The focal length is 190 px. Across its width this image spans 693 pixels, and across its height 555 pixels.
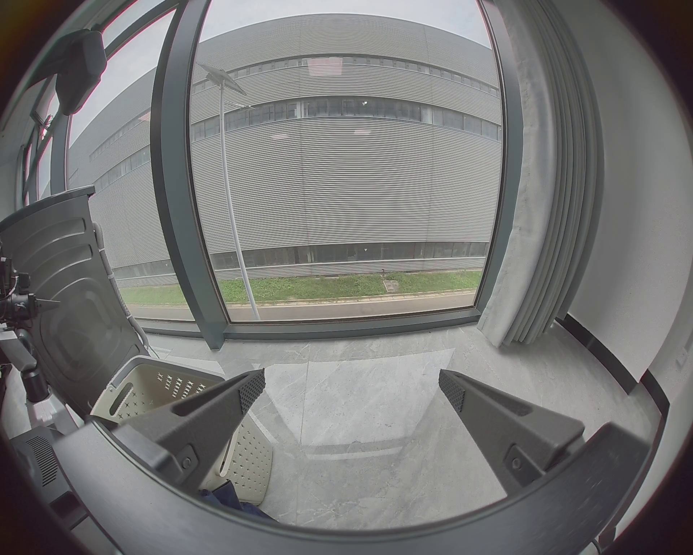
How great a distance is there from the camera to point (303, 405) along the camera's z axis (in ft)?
1.902

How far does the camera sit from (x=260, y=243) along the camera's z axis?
0.753 meters

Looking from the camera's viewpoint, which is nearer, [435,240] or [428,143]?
[428,143]

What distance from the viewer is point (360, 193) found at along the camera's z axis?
699mm

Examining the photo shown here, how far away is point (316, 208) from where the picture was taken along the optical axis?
0.712 metres

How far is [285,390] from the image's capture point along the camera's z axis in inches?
24.92

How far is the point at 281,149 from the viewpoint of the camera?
0.600m

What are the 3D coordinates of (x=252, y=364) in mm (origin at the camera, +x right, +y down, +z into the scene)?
(-416, 387, 738)

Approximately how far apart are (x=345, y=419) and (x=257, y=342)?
56.9cm

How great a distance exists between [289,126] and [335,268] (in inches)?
23.85

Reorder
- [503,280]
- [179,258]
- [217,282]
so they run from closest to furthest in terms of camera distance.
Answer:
[179,258], [503,280], [217,282]

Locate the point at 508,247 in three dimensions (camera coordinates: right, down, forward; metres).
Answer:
(0.676, -0.125, 0.633)

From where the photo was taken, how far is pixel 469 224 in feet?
2.575

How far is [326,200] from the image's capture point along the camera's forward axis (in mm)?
702

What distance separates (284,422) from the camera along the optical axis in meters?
0.515

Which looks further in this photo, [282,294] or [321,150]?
[282,294]

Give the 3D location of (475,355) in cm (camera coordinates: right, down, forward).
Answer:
(59.9, 36.3, 73.1)

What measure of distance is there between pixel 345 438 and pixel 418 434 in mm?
230

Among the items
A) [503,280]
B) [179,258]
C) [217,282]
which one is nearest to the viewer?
[179,258]

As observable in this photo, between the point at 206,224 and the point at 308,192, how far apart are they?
0.475 m

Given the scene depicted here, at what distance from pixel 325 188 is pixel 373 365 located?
0.742 metres

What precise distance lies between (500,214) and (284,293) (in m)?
1.130

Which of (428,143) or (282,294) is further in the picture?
(282,294)
